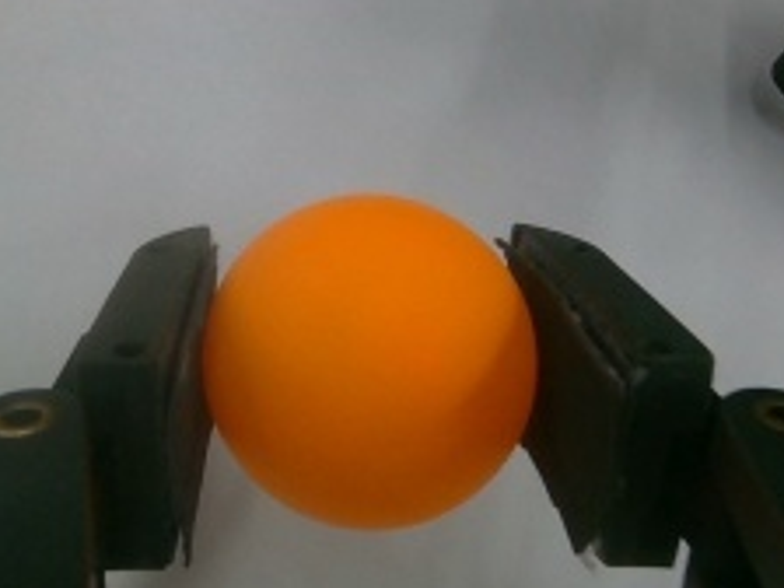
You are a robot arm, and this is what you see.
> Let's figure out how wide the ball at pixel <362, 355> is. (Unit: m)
Somewhere near 0.035 meters.
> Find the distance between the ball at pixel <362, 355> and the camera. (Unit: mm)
67 millimeters from the camera.
